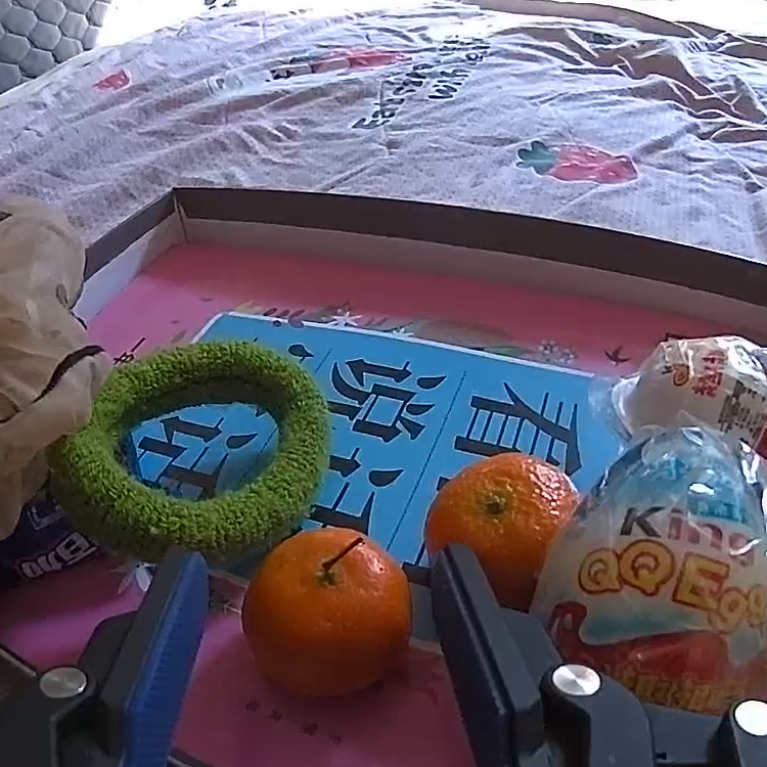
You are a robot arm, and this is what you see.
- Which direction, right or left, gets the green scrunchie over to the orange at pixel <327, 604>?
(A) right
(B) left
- A
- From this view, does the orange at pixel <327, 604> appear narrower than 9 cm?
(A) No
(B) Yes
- B
